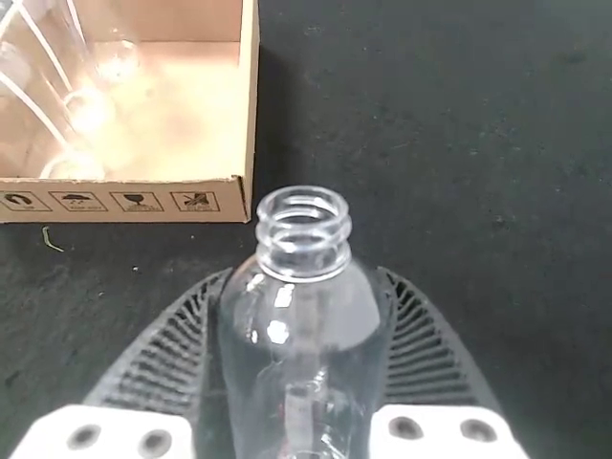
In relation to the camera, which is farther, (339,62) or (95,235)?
(339,62)

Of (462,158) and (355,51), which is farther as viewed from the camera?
(355,51)

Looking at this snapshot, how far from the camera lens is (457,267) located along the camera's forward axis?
0.249 m

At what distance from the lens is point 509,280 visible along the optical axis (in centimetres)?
24.6

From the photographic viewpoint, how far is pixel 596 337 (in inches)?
9.13

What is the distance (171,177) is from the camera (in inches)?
10.83

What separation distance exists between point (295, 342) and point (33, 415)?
172 mm

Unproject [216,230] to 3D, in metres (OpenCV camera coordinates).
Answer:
(-0.051, 0.003, 0.260)

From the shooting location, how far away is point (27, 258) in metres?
0.252

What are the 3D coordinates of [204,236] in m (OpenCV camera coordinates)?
(-0.058, 0.007, 0.258)

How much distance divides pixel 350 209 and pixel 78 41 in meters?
0.234

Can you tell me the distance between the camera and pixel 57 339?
23.1 centimetres

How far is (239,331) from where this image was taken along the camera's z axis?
0.407 ft

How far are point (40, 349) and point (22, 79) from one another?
174mm

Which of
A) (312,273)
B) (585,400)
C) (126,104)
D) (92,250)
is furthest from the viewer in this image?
(126,104)

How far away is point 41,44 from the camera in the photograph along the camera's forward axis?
0.975 ft

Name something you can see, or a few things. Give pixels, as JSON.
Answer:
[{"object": "clear plastic bottle", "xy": [301, 316]}]

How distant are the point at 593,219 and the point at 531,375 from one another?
10.6cm
